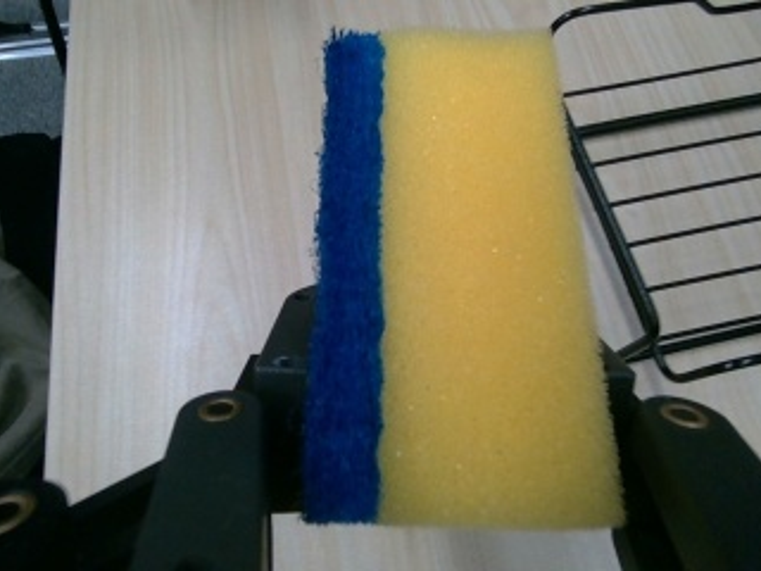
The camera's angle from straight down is 22°.
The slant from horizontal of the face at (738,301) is 0°.
